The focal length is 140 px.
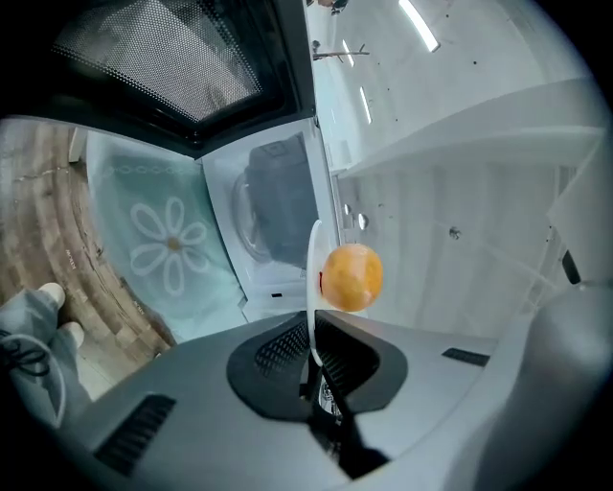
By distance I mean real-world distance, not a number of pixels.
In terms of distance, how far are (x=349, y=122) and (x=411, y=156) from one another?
131.54 inches

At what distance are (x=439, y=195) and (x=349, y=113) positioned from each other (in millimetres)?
3476

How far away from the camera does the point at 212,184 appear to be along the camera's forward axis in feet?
0.78

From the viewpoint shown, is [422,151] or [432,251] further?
[432,251]

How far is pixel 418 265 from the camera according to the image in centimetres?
324.9

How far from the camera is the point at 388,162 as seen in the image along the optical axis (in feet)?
6.59

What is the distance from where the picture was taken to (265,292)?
0.31 meters

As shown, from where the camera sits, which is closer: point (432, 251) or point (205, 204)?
point (205, 204)

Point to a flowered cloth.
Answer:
(167,245)

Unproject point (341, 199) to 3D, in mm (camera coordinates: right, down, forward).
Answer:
(1466, -1873, 5967)

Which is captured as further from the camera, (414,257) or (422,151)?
(414,257)

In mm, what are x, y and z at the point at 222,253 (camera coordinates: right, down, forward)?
(-177, 21, 278)

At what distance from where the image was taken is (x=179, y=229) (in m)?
0.19

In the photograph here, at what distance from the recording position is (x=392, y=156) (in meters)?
1.71

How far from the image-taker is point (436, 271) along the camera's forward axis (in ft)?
8.58

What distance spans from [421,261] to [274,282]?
4.08 m

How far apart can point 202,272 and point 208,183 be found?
0.553 ft

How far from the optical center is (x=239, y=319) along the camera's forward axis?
292mm
